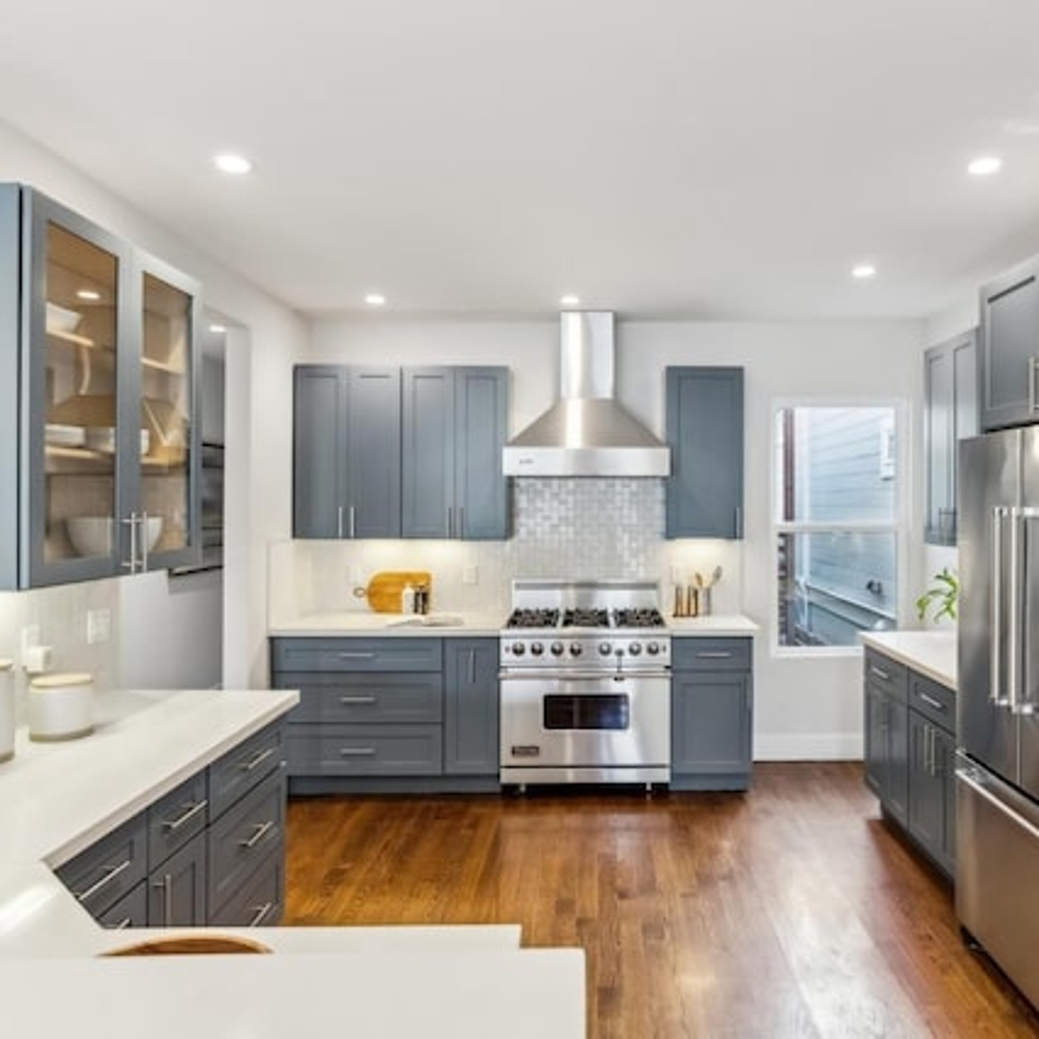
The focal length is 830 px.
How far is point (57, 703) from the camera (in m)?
2.357
